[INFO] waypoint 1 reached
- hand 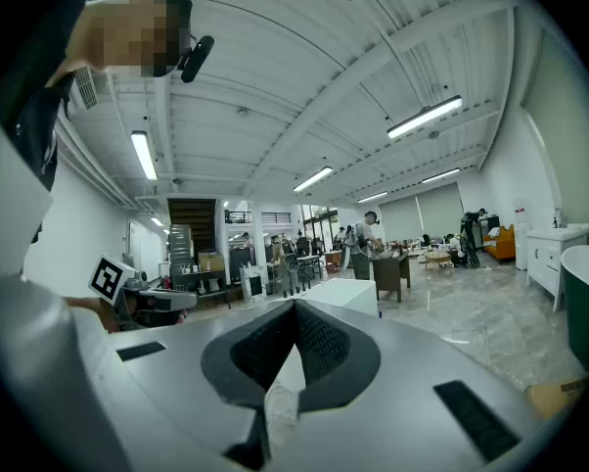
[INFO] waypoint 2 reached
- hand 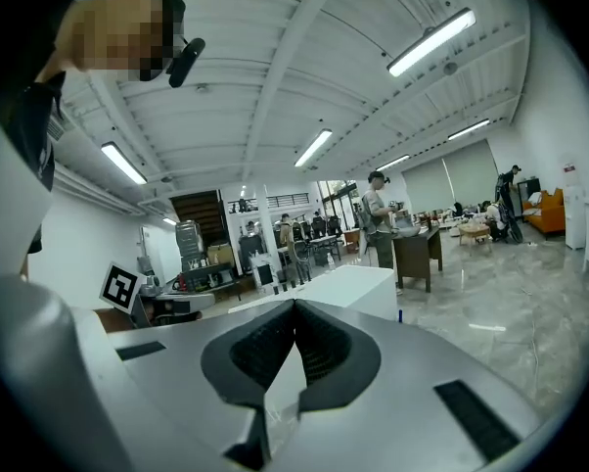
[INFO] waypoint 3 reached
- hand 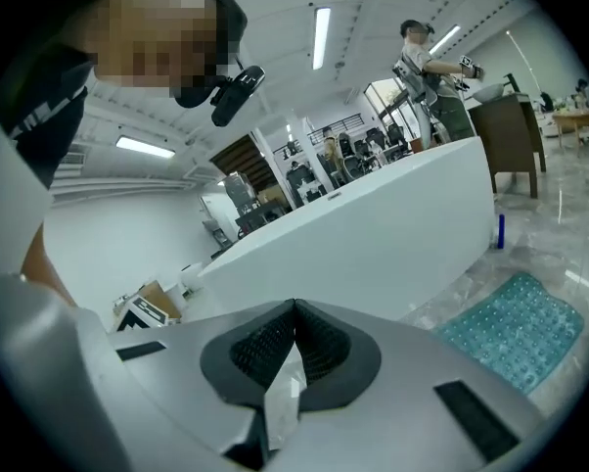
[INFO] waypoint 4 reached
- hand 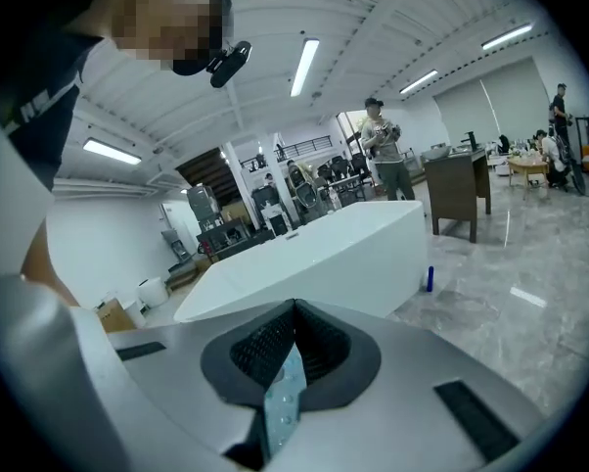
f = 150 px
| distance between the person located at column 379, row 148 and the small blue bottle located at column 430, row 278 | 171 cm. |
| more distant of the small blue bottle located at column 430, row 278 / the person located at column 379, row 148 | The person. |
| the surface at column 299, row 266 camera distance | 61 cm. |
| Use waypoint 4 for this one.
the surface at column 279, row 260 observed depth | 78 cm. |
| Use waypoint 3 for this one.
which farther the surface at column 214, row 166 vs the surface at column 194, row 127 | The surface at column 214, row 166. |
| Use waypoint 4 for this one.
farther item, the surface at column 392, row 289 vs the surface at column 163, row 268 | The surface at column 163, row 268. |
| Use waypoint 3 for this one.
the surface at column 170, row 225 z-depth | 292 cm. |
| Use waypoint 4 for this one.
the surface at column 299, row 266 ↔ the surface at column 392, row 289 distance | 57 cm. |
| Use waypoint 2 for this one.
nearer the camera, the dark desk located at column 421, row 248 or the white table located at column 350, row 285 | The white table. |
